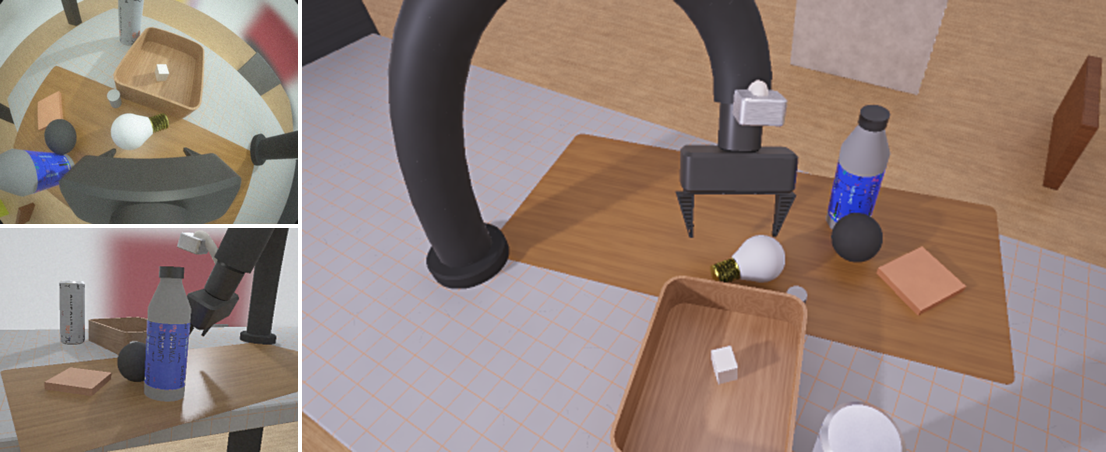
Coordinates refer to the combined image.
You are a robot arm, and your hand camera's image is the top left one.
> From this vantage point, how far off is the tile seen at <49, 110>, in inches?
The tile seen at <49, 110> sits about 6.6 inches away.
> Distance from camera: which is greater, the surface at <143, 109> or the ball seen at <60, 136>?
The surface at <143, 109>, it's more distant.
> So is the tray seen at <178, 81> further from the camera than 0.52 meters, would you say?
No.
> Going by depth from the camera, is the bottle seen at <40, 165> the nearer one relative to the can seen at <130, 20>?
Yes.
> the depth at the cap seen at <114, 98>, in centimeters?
Approximately 16.9 centimeters.
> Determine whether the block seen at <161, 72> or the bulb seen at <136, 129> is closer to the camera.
It looks like the bulb is nearer.
